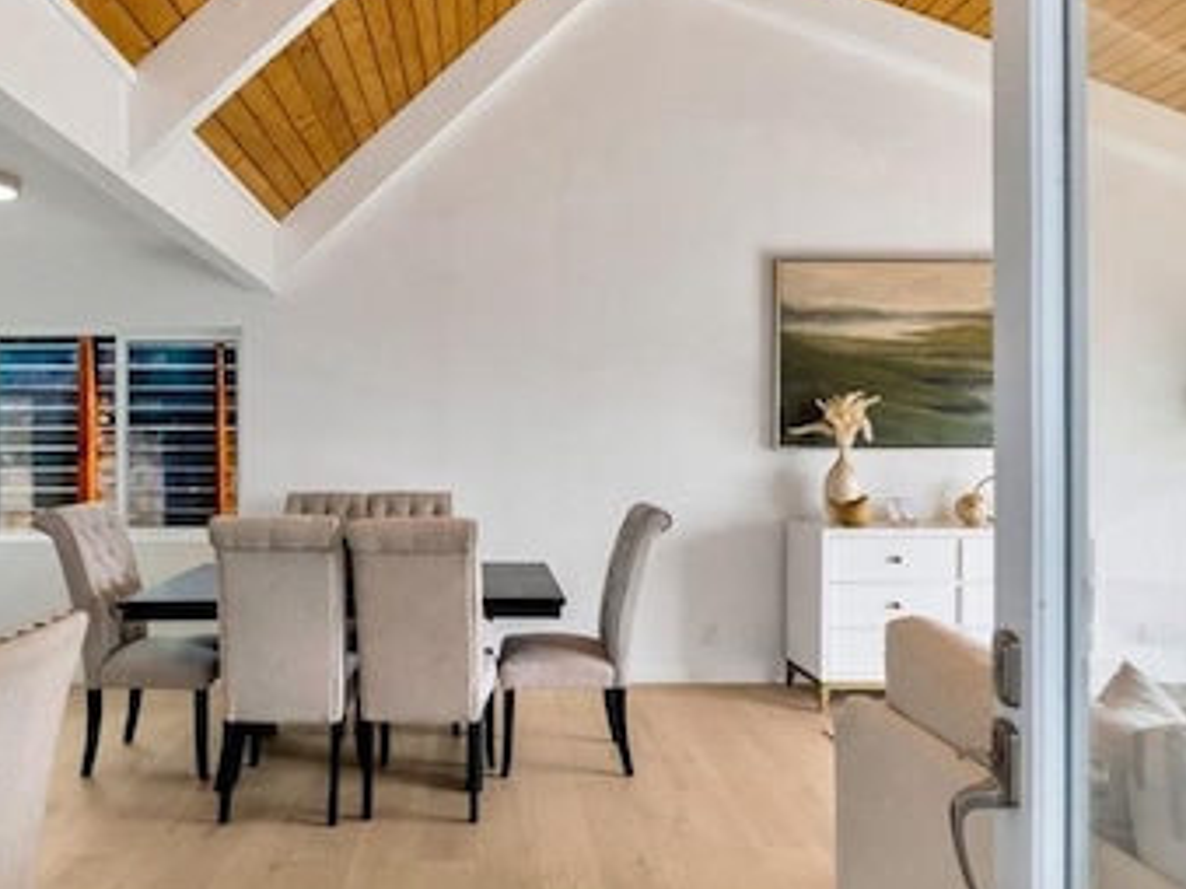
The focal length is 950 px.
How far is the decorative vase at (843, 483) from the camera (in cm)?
459.4
